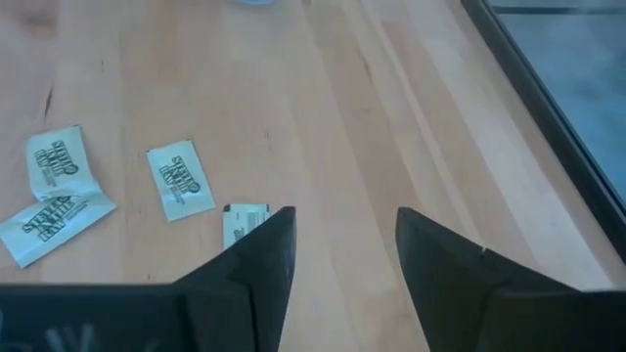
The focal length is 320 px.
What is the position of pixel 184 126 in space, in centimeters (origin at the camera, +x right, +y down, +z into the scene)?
(-10.6, -4.0, 26.4)

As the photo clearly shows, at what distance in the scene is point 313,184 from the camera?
0.879ft

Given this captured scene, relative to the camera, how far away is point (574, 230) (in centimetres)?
31.1

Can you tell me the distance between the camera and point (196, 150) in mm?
257

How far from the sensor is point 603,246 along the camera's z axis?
12.22 inches

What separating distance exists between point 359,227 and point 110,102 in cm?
22.7

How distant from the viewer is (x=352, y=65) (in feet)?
1.12

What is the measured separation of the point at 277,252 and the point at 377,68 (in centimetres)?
31.0

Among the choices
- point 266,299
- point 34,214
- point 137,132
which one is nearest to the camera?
point 266,299

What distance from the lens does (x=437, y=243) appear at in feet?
0.26

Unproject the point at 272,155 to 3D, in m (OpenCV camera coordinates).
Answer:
(-0.033, -0.016, 0.271)

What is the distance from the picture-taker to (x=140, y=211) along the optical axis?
0.23 meters

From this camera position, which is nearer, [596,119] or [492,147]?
[492,147]

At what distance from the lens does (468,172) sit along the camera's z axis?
0.31 meters

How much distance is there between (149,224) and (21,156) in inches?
4.04

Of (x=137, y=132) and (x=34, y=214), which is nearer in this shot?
(x=34, y=214)

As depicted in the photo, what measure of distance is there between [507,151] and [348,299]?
9.41 inches

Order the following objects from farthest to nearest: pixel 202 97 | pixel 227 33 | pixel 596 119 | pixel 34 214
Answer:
1. pixel 596 119
2. pixel 227 33
3. pixel 202 97
4. pixel 34 214

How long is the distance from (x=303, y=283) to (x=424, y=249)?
0.16 meters

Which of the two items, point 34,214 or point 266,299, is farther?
point 34,214

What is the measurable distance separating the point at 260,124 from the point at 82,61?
15.9cm

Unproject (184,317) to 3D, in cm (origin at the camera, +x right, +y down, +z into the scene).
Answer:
(-1.4, 1.6, 3.6)

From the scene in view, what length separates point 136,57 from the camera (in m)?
0.28
